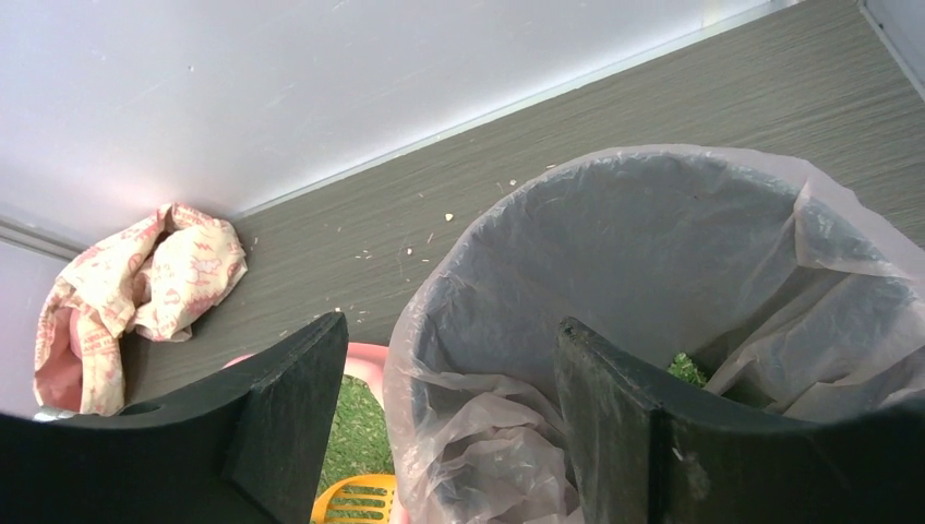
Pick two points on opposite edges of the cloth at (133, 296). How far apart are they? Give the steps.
True size ~ 35.8 cm
Edge pixels: (36, 397), (210, 217)
Apparent size = sqrt((210 - 36)**2 + (397 - 217)**2) = 250 px
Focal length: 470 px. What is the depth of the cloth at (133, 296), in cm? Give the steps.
Depth = focal length * true size / apparent size = 470 * 35.8 / 250 = 67.3 cm
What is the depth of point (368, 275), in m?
0.627
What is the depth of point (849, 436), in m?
0.041
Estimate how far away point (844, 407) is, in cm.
21.3
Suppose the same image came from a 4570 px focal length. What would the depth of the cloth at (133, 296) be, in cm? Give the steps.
Depth = focal length * true size / apparent size = 4570 * 35.8 / 250 = 654.4 cm
